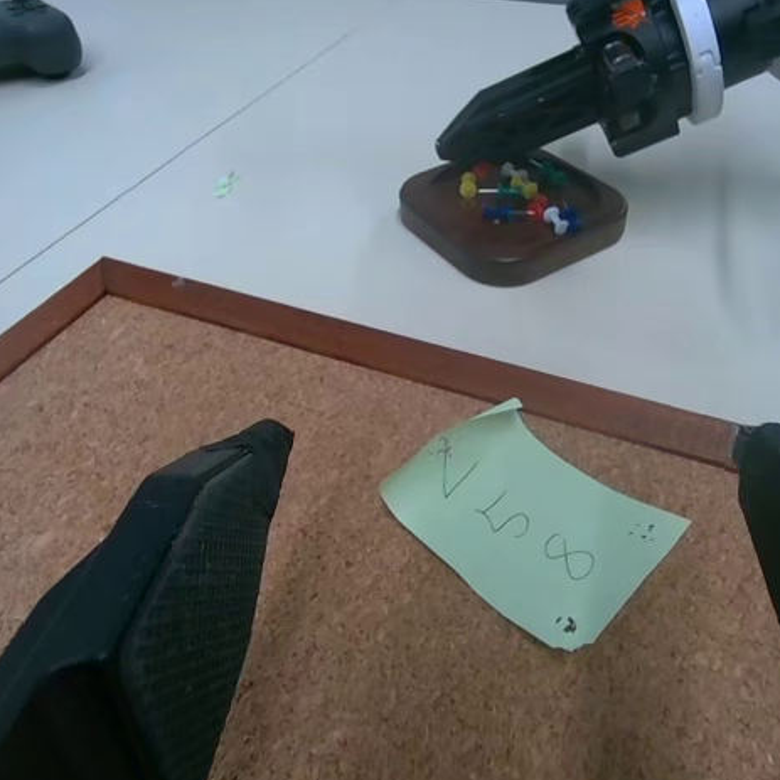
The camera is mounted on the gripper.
<question>Actual length of the note @ (546, 543), please. Use millimetres.</question>
<answer>70 mm.</answer>
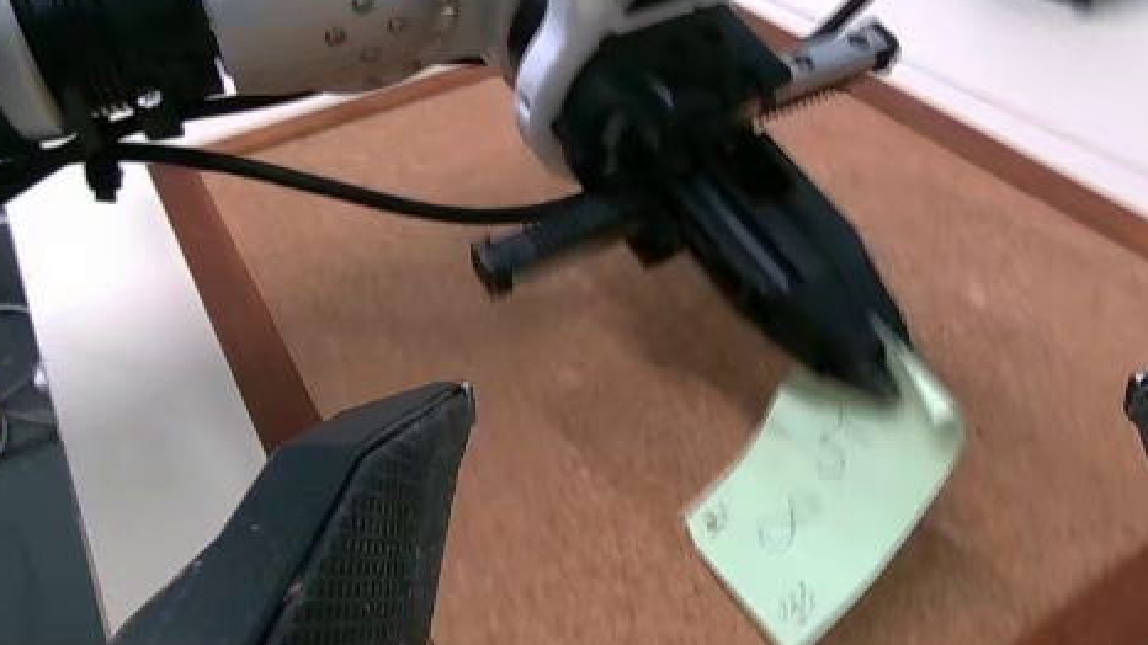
<question>Actual length of the green note, please. Use millimetres.</question>
<answer>71 mm.</answer>
